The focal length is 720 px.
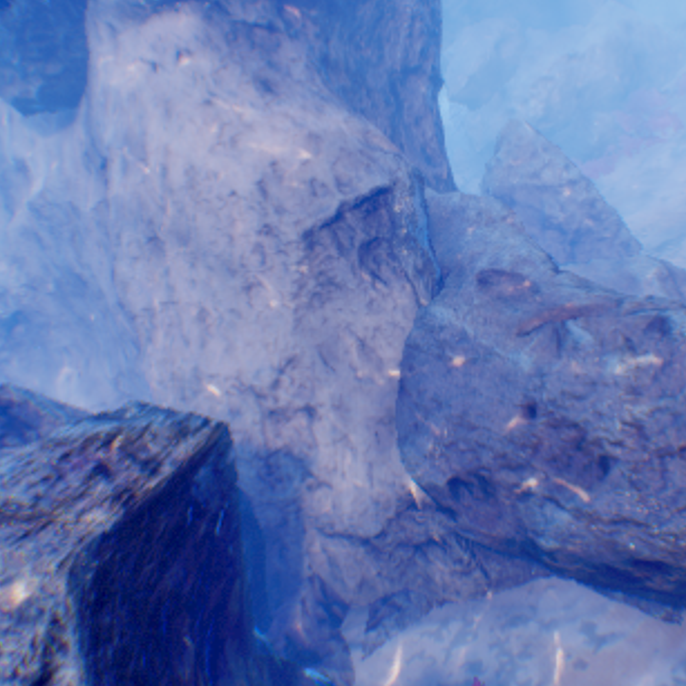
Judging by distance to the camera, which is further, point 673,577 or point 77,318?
point 77,318

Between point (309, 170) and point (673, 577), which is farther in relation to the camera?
point (309, 170)

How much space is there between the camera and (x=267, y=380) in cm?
841

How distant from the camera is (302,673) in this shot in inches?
283

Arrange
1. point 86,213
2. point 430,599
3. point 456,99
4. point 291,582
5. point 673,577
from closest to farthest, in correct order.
point 673,577
point 430,599
point 291,582
point 86,213
point 456,99

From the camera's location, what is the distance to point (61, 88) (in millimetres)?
11048

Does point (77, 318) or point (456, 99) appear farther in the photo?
point (456, 99)

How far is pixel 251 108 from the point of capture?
880 cm

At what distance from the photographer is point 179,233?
29.2ft

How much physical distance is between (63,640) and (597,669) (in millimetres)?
4758

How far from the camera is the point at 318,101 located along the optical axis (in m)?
9.12

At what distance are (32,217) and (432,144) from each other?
23.0ft

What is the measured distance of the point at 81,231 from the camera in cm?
1203

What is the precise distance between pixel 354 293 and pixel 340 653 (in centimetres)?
374

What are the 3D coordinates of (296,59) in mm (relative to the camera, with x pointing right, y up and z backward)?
(-622, 3902, -9537)

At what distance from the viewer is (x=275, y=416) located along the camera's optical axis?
27.9ft

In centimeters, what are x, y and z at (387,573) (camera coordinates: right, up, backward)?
(56, -248, -830)

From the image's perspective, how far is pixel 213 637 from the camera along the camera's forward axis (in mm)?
5764

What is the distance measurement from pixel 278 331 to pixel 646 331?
13.4 feet

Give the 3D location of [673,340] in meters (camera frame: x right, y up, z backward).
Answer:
(2.95, 0.02, -6.06)

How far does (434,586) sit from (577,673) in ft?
6.19

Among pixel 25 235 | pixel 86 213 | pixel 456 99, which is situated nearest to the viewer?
pixel 86 213

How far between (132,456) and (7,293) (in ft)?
34.2
